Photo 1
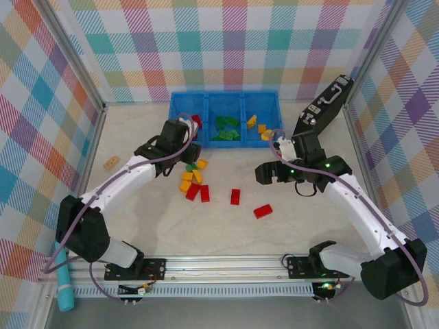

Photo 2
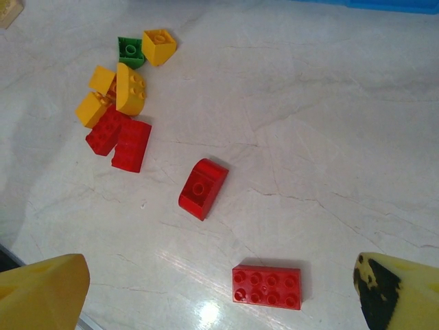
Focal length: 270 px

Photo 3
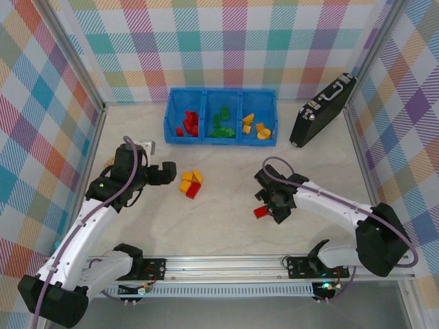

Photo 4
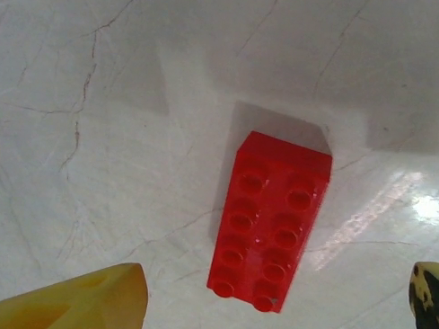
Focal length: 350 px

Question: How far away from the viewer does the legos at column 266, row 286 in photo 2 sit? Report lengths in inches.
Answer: Around 9.9 in.

